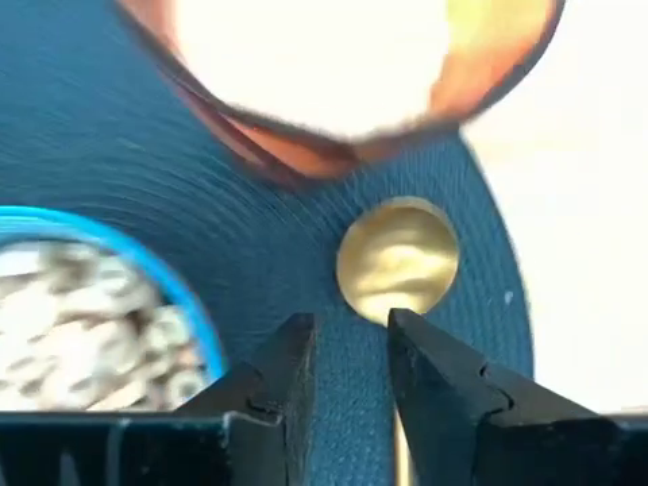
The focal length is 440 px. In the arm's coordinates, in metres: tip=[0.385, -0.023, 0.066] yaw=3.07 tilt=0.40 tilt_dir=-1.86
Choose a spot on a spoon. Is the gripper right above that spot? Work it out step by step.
Spoon: pixel (398, 261)
Where the gripper would land: (323, 296)
Error right in the image ≈ 0.030 m
Error up in the image ≈ 0.015 m
Image right, in the arm's axes = (cos(yaw), sin(yaw)) = (cos(3.07), sin(3.07)) = (-0.997, 0.072)
Image up, in the arm's axes = (-sin(yaw), cos(yaw)) = (-0.072, -0.997)
Move = error right × image right + error up × image up = 0.030 × (-0.997, 0.072) + 0.015 × (-0.072, -0.997) = (-0.031, -0.013) m
Goal = tip + move = (0.385, -0.023) + (-0.031, -0.013) = (0.354, -0.036) m
Distance to move = √((-0.031)² + (-0.013)²) = 0.034 m
Lined up (within 0.02 m)? 0.034 ≥ 0.02, so no
